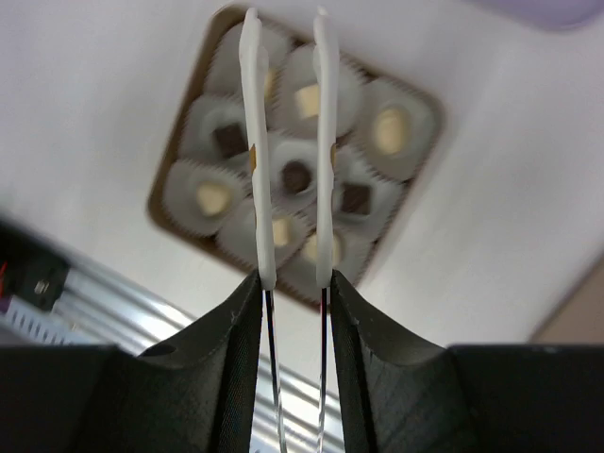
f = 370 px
In this image, the depth of the chocolate at (229, 137) is roughly 32.1 cm.
The chocolate at (229, 137) is roughly 2.4 cm across.
In camera coordinates, the purple tray has a depth of 26.7 cm.
